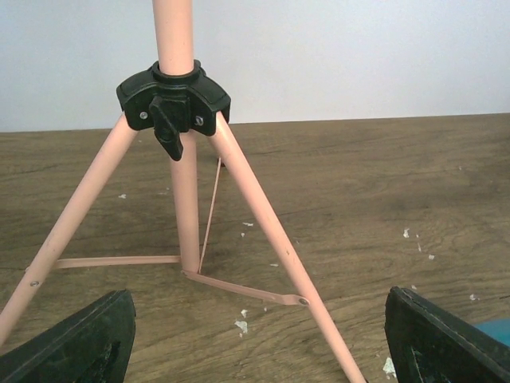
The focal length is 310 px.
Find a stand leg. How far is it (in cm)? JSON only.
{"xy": [121, 137], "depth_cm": 17.9}
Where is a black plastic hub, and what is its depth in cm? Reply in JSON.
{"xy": [170, 104], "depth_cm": 16.7}
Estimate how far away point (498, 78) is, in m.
0.67
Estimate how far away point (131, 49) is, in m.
0.47
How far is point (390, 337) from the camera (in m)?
0.09
